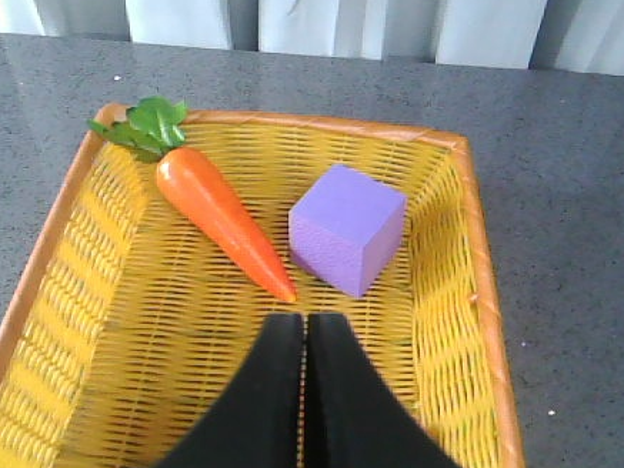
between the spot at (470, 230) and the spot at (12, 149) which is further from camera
The spot at (12, 149)
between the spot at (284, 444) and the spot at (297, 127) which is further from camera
The spot at (297, 127)
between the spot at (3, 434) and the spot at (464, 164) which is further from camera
The spot at (464, 164)
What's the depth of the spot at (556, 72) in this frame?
71.6 centimetres
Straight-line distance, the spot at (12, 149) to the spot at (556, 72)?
52.7 centimetres
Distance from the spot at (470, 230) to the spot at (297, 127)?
15.4 centimetres
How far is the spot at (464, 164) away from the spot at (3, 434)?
35.2 centimetres
